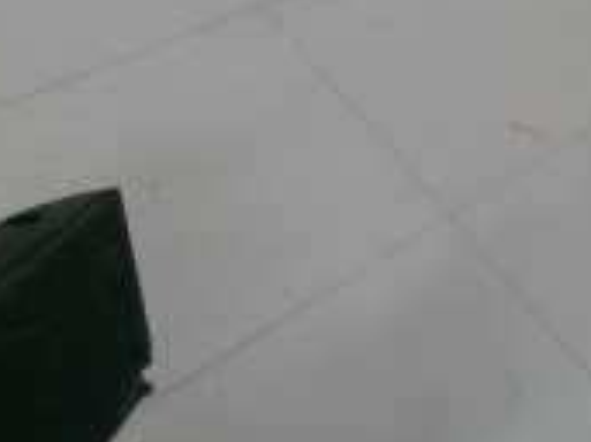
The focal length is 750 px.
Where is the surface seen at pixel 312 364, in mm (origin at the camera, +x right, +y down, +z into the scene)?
(5, 35, 182)

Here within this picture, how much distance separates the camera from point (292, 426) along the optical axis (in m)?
0.17

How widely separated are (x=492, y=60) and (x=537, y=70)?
1.5 cm

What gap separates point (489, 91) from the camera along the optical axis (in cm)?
23.1

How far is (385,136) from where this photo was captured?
22.0cm

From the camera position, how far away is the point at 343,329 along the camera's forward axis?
187 millimetres

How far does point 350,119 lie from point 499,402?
0.306 ft

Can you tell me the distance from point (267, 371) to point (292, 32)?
0.361 feet

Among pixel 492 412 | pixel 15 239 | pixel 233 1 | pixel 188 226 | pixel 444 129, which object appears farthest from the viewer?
pixel 233 1

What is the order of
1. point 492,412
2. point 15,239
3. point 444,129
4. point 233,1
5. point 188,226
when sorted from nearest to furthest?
point 15,239 → point 492,412 → point 188,226 → point 444,129 → point 233,1

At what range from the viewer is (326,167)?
213 millimetres

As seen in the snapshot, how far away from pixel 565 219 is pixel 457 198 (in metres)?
0.03

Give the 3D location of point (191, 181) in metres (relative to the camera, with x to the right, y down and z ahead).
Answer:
(-0.026, -0.010, 0.210)

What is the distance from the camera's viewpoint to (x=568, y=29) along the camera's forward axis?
0.25 metres

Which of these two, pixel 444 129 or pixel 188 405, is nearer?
pixel 188 405

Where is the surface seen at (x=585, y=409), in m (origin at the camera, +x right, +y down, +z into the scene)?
(0.072, 0.047, 0.176)

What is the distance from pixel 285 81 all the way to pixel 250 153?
28mm

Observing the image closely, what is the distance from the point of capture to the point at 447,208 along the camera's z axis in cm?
20.7

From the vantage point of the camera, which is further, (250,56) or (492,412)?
(250,56)

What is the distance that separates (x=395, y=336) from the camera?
0.612 ft

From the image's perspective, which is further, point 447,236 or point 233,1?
point 233,1

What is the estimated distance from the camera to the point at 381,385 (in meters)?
0.18

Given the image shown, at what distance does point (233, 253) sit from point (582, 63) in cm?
13.2
